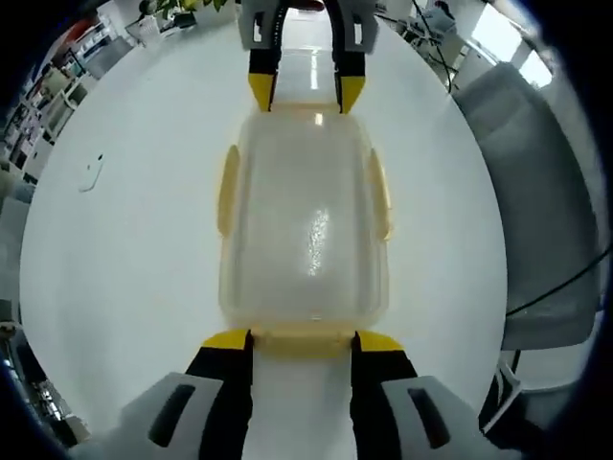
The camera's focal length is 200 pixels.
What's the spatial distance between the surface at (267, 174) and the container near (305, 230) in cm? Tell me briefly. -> Looks like 5.6 cm.
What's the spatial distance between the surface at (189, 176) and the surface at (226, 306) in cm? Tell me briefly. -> Looks like 12.5 cm.
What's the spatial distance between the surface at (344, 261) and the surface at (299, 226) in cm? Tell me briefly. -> Looks like 4.1 cm.
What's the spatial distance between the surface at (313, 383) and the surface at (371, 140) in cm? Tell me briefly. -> Looks like 23.1 cm.
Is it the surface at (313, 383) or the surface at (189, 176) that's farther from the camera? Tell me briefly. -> It's the surface at (189, 176).
